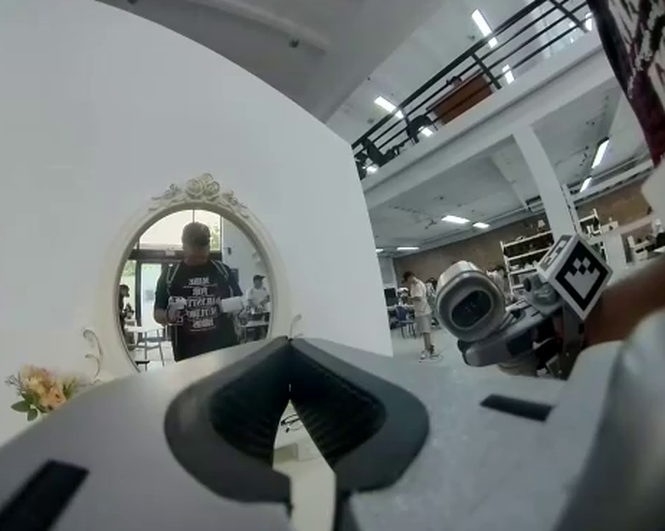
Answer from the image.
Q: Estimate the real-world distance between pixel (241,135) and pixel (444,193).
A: 3.762 meters.
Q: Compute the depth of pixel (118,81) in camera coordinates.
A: 0.360 meters.
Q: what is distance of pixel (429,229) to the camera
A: 5.897 meters.
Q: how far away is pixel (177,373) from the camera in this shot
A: 0.067 meters.
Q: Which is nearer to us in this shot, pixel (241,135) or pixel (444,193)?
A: Pixel (241,135).
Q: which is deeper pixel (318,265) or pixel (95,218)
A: Pixel (318,265).
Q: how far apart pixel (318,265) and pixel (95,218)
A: 0.734 meters.
